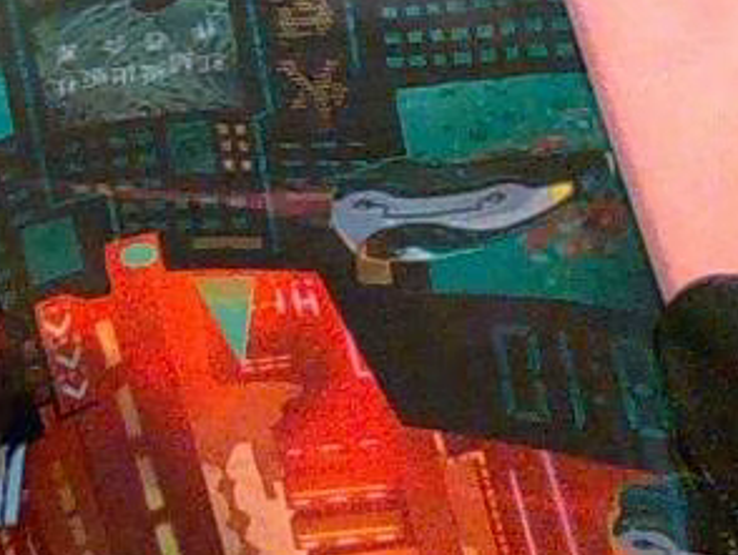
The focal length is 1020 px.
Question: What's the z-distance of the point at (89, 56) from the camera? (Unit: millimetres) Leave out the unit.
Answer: 127

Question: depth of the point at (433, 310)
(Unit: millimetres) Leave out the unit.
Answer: 109

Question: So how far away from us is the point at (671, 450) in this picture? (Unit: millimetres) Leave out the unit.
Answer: 100

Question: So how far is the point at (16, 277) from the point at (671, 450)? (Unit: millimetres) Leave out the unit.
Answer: 72

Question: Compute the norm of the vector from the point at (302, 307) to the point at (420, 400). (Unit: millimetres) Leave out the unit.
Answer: 16

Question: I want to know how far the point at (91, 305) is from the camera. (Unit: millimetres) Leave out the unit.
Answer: 112

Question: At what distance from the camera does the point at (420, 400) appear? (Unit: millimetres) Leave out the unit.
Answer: 104

